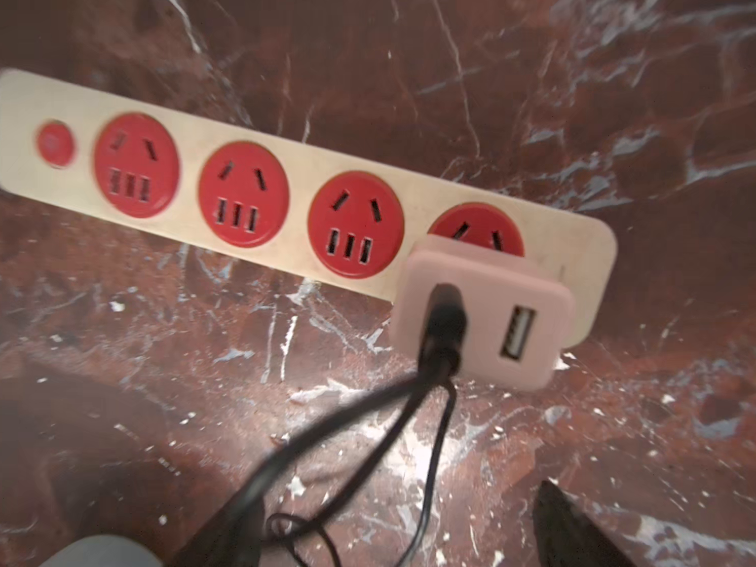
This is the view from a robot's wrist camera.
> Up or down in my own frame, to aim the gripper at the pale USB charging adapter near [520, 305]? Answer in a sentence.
For pointing at the pale USB charging adapter near [520, 305], the required vertical shift in the end effector's frame is up.
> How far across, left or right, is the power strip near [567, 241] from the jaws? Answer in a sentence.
Relative to the jaws, the side-to-side position of the power strip near [567, 241] is 6.0 cm to the right.
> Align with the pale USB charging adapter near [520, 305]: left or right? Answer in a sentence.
Measured against the claw, the pale USB charging adapter near [520, 305] lies right.
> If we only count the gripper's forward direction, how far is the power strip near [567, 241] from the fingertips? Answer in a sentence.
In the gripper's forward direction, the gap from the tips to the power strip near [567, 241] measures 5.5 cm.
